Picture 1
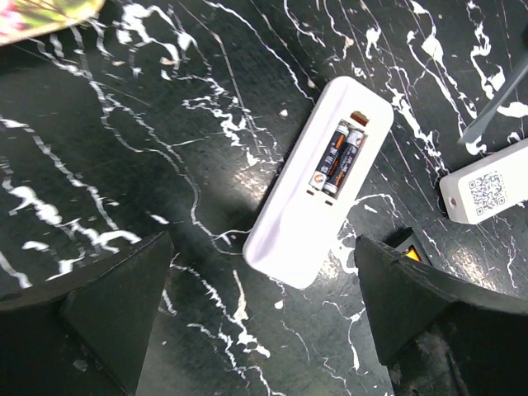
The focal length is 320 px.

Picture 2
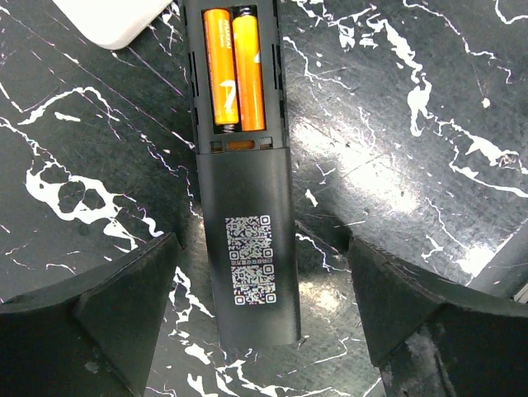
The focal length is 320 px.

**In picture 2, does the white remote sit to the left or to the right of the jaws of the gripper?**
left

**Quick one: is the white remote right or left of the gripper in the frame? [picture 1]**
right

